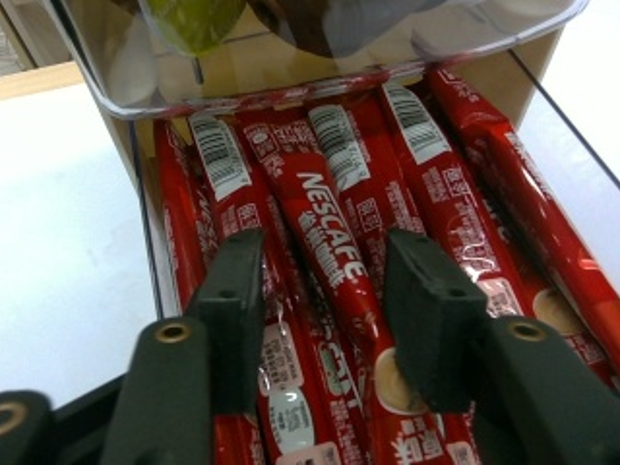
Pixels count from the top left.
point column 312, row 270 range from camera:
11.6 centimetres
point column 312, row 270 distance from point column 223, row 183:
3.9 centimetres
point column 241, row 231 observed depth:
11.8 centimetres
point column 16, row 301 distance from viewpoint:
18.5 centimetres
point column 53, row 41 range from camera:
148.1 centimetres
measured depth of point column 403, row 99:
14.4 centimetres
further back: point column 223, row 183 or point column 508, row 427:
point column 223, row 183
